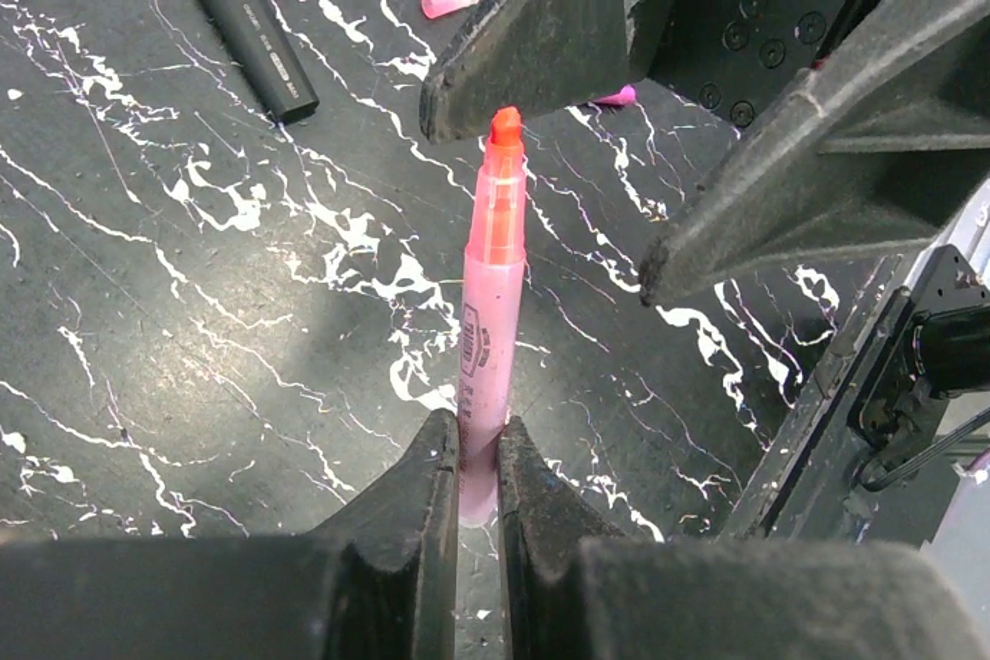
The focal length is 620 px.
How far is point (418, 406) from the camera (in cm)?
31.1
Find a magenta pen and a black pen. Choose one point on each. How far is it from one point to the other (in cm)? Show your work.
Magenta pen: pixel (491, 274), depth ≈ 10.9 cm
Black pen: pixel (260, 55), depth ≈ 29.6 cm
Gap in the image plane ≈ 16.9 cm
Depth gap = 29.6 - 10.9 = 18.7 cm
Total distance = sqrt(gap in the image plane^2 + depth gap^2) = sqrt(16.9^2 + 18.7^2) = 25.2 cm
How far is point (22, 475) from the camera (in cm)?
24.3
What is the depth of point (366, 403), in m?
0.30
